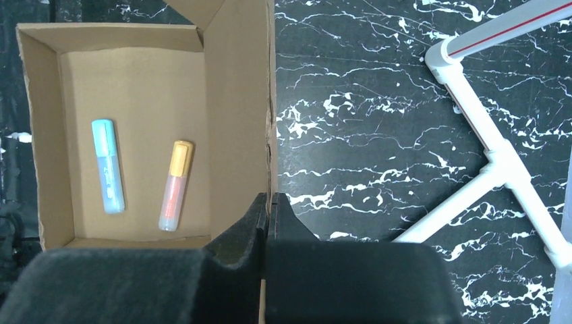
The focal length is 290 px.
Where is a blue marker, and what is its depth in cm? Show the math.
Location: (102, 125)
Edge pixels: (101, 119), (115, 213)
Size in the image = sqrt((115 - 101)**2 + (213 - 119)**2) = 95 px
True size ~ 11.5 cm
Depth = focal length * true size / size in the image = 290 * 11.5 / 95 = 35.1 cm
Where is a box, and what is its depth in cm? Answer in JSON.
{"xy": [173, 79], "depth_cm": 36.4}
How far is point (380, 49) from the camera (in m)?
0.399
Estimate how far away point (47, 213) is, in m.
0.319
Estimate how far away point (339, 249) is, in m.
0.034
